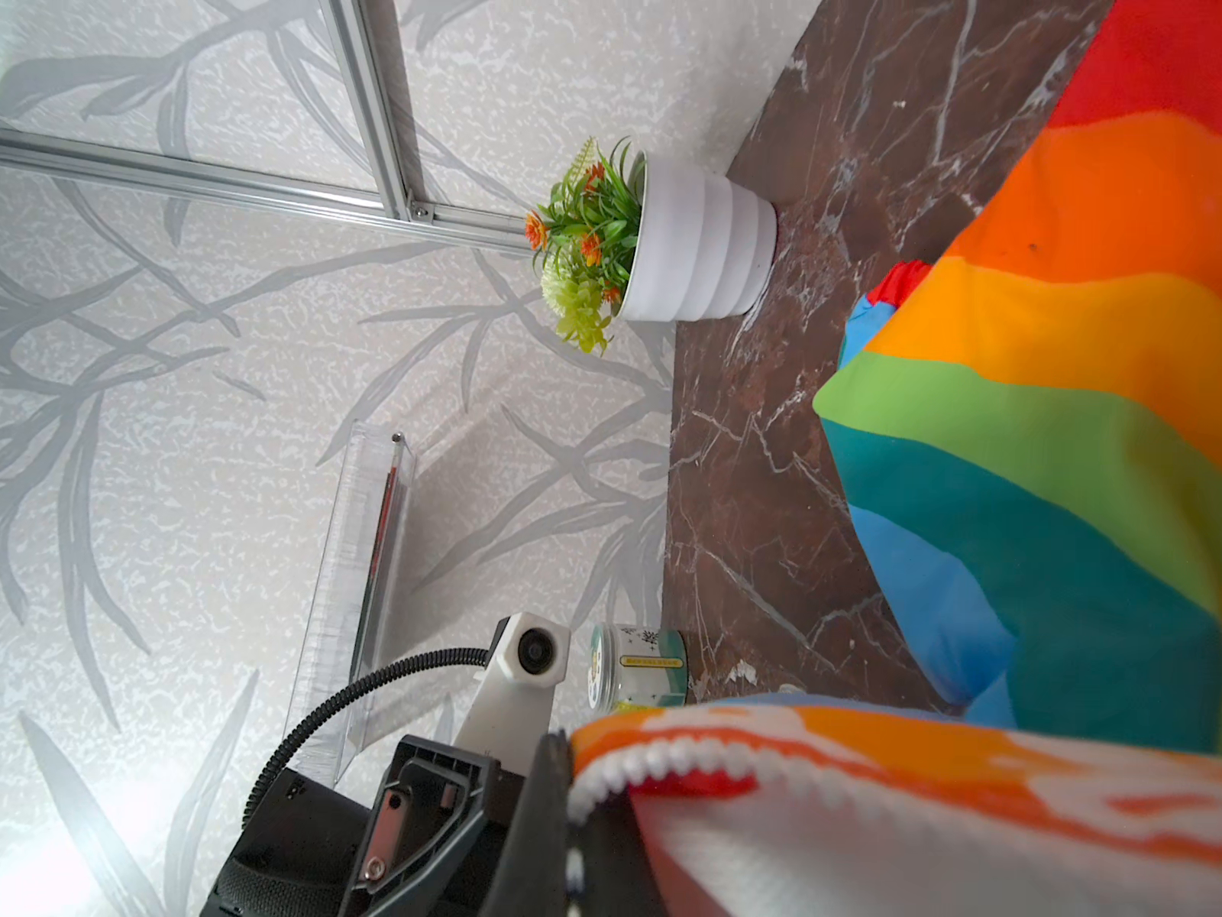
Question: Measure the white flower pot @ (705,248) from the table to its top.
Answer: Approx. 106 mm

